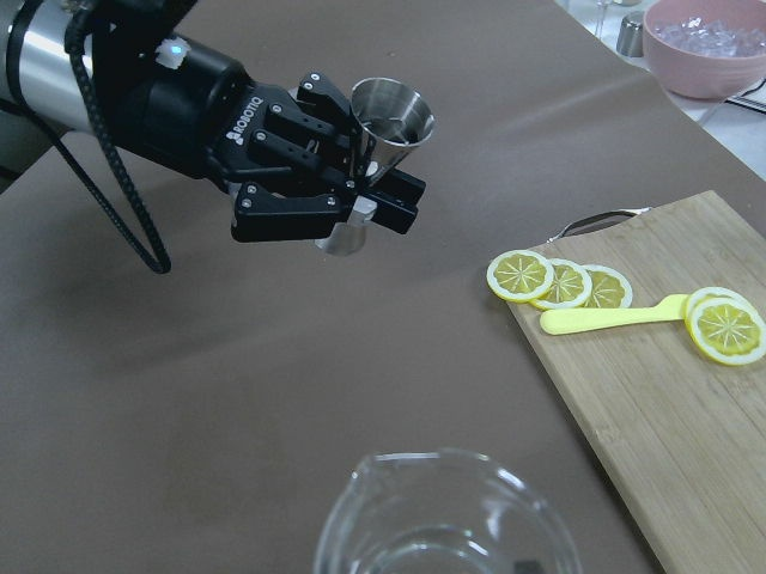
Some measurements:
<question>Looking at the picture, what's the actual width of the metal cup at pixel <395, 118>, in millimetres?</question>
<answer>44 mm or so.</answer>
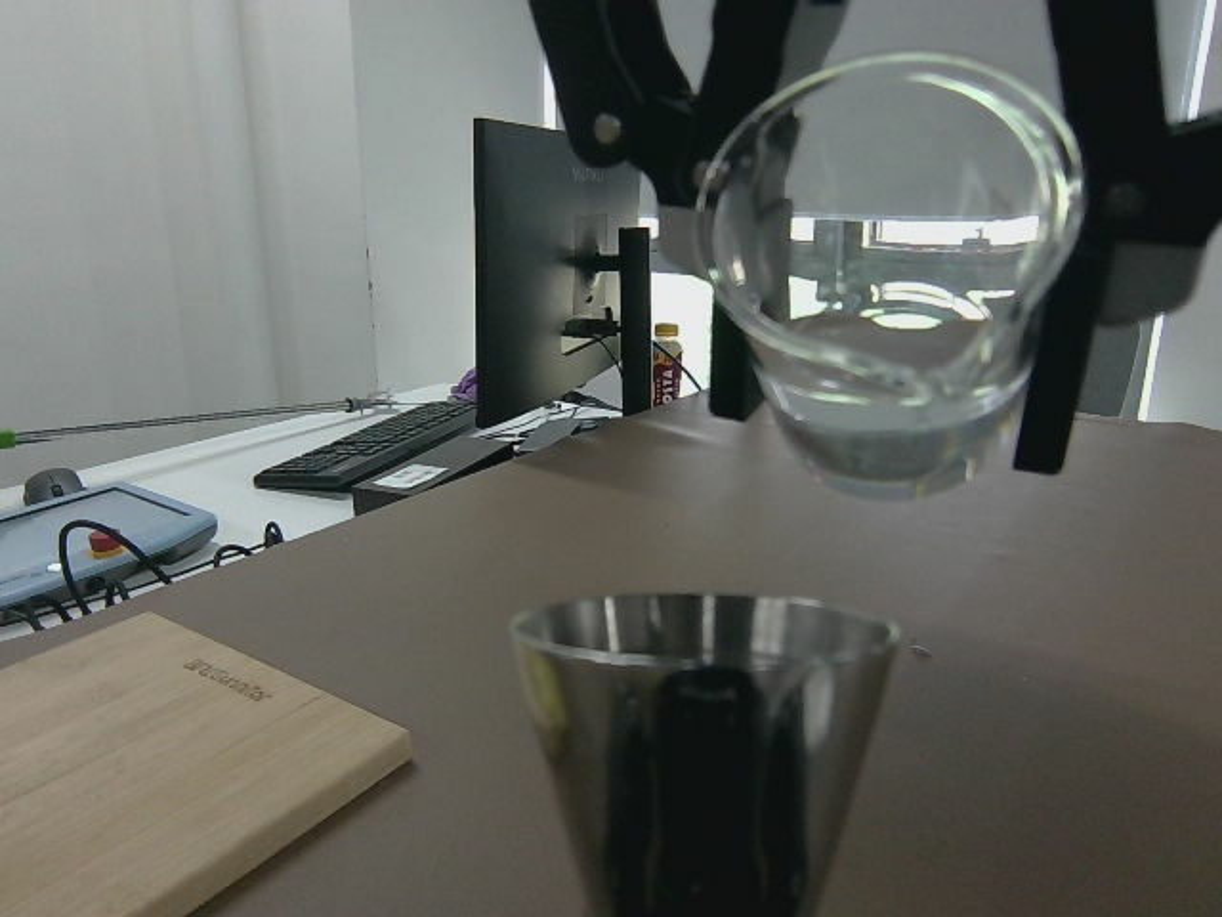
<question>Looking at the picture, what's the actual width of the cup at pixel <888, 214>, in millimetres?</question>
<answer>48 mm or so.</answer>
